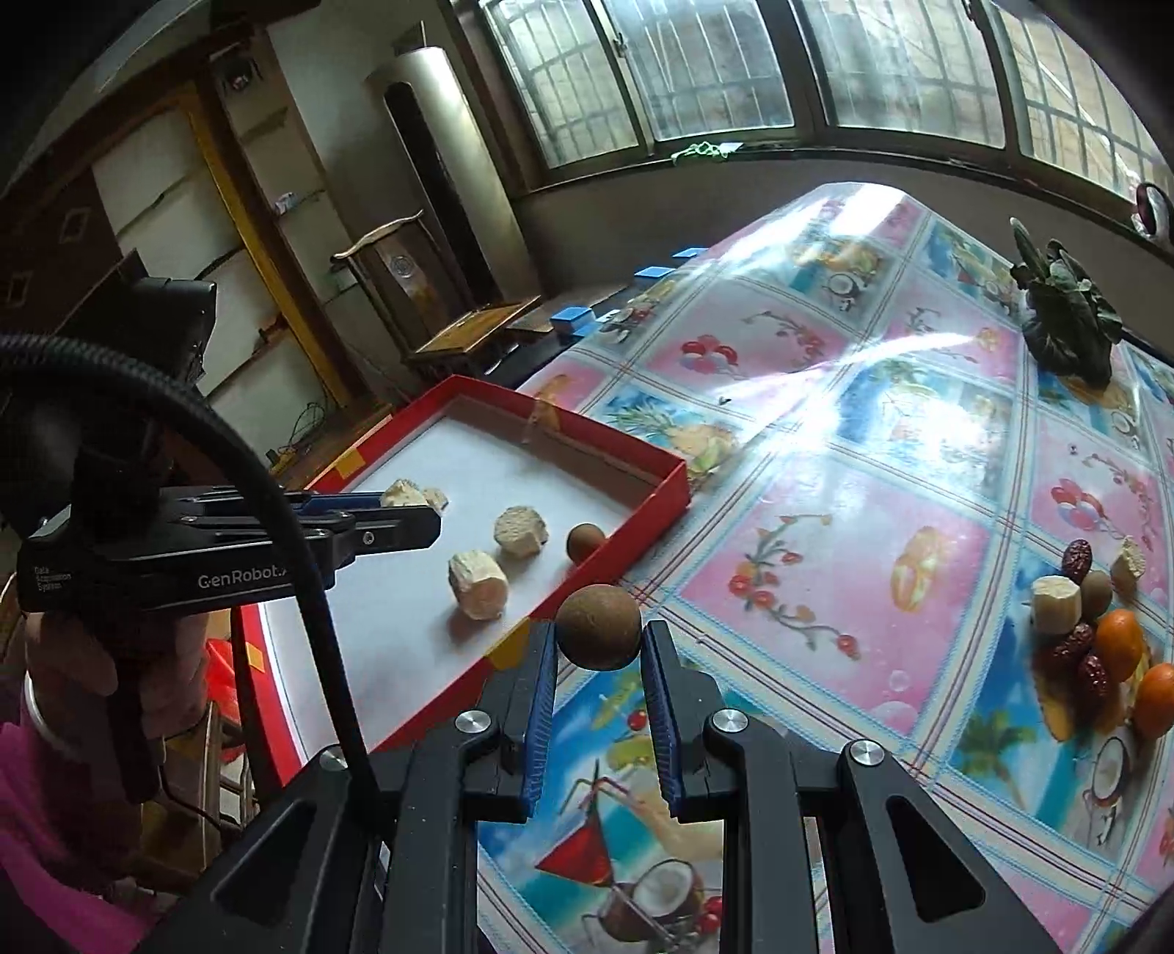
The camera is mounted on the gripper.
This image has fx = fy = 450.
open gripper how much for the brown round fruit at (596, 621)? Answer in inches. Probably around 0.9 in.
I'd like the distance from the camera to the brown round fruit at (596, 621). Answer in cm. 11.3 cm.
